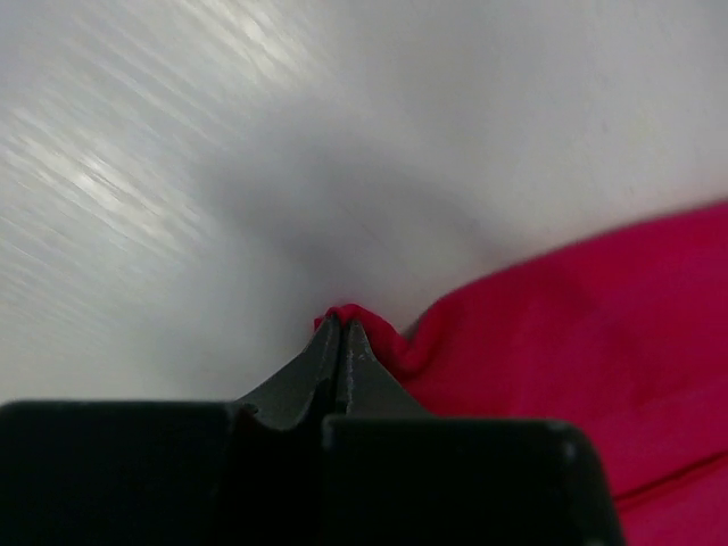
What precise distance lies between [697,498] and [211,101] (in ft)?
0.883

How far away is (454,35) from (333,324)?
93mm

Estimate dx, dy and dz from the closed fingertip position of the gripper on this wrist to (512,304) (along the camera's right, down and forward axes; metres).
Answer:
(0.061, -0.007, 0.015)

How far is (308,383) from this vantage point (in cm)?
9.0

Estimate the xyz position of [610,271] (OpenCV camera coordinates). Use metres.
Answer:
(0.094, -0.002, 0.168)

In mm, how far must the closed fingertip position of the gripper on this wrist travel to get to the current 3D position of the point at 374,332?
12

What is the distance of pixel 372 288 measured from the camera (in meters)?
0.152

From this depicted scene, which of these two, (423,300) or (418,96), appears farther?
(423,300)

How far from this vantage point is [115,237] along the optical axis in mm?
130

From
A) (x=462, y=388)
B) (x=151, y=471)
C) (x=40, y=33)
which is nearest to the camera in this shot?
(x=151, y=471)

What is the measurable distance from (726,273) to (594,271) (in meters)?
0.059

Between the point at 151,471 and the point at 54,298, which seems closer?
the point at 151,471

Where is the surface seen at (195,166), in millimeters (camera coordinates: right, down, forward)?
(-48, -32, 128)

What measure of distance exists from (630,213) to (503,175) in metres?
0.056

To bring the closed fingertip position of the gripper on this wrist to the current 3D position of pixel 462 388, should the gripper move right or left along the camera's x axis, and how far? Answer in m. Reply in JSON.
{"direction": "right", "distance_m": 0.044}

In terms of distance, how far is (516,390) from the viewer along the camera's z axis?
0.176 meters

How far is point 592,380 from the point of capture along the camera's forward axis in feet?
0.596

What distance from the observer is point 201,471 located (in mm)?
32

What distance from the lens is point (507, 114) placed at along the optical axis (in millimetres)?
142

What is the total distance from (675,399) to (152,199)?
218mm

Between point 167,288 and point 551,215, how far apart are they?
5.18 inches

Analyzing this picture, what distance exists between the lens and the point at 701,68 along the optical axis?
0.151 m

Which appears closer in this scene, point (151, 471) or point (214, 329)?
point (151, 471)

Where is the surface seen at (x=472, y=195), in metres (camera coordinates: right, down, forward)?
(0.037, -0.027, 0.149)

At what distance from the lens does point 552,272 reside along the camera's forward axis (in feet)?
0.537

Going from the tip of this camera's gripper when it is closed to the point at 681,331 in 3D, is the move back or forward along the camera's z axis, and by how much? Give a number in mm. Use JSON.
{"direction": "forward", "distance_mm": 32}

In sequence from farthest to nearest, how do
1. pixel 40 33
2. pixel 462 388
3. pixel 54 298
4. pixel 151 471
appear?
pixel 462 388
pixel 54 298
pixel 40 33
pixel 151 471
